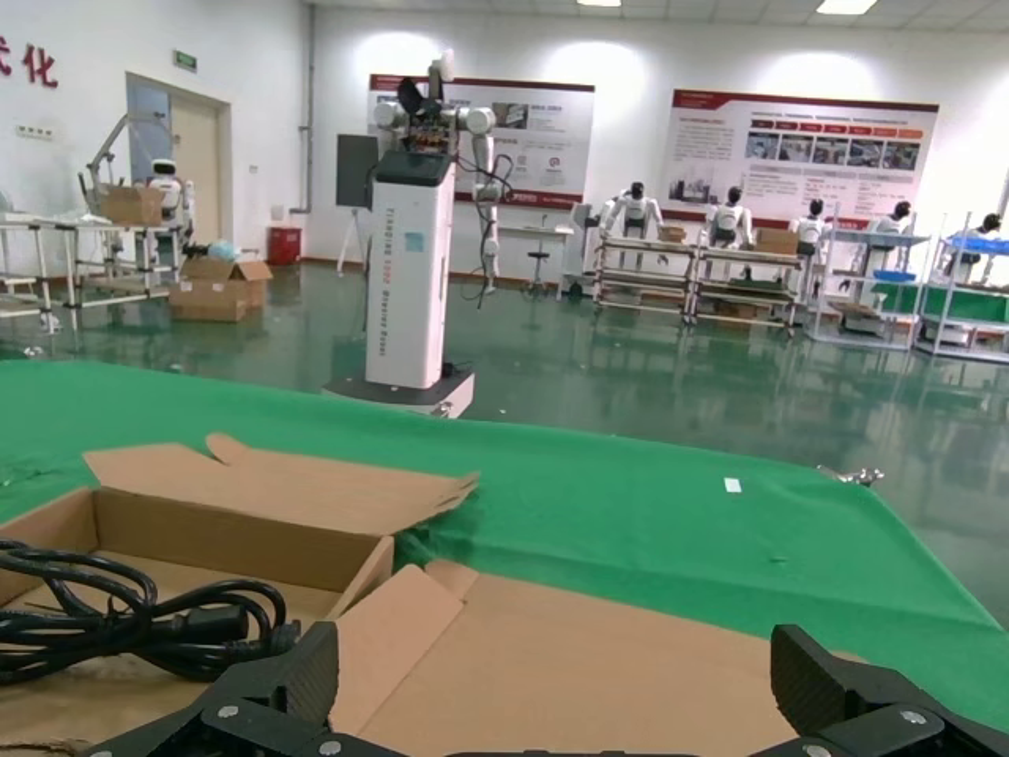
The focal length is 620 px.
### Would the wide box at (x=128, y=205) go between two walls 0.5 feet apart?
No

### Tell me how far into the scene the wide box at (x=128, y=205) sits, measured from the camera.
~15.3 feet

